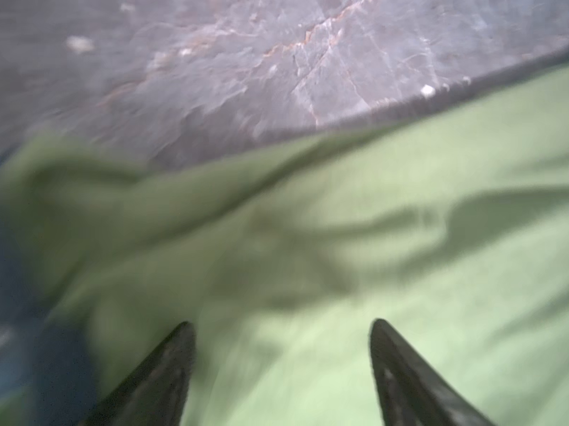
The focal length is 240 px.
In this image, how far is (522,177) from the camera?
0.453 feet

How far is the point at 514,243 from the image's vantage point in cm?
14.0

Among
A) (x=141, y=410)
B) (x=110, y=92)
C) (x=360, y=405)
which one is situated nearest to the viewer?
(x=141, y=410)

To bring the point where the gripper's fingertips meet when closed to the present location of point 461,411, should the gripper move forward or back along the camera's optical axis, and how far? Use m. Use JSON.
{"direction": "back", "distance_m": 0.038}

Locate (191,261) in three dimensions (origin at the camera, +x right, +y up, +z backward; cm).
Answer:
(-4.1, -1.9, -10.4)

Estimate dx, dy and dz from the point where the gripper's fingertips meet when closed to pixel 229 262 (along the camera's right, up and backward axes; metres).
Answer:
(-0.023, 0.027, -0.012)

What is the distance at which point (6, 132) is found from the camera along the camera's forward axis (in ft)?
0.273

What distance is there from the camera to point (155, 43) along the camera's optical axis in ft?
0.298

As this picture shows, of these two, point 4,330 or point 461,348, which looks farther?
point 461,348

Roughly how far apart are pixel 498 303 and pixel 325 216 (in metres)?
0.118

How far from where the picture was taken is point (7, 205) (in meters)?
0.086

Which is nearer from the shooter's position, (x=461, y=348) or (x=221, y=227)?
(x=221, y=227)

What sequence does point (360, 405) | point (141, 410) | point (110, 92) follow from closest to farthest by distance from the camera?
point (141, 410)
point (110, 92)
point (360, 405)

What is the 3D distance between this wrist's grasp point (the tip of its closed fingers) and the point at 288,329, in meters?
0.024

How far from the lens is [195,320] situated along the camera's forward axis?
0.354 ft

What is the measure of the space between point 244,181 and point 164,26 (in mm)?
65

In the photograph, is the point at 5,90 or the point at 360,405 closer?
the point at 5,90

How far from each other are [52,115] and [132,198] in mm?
38

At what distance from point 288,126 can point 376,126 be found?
4.5 cm

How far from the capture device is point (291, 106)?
4.20 inches

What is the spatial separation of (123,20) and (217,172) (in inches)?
2.48

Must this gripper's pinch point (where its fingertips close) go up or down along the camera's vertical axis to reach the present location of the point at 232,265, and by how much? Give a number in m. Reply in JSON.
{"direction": "up", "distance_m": 0.026}

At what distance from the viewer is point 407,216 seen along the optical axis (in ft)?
0.411

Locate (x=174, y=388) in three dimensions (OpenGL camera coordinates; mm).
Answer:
(-38, -56, -83)

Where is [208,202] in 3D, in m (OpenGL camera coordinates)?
(-0.033, 0.005, -0.103)

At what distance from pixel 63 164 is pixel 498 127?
0.210 m

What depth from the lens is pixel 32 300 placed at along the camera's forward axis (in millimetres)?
92
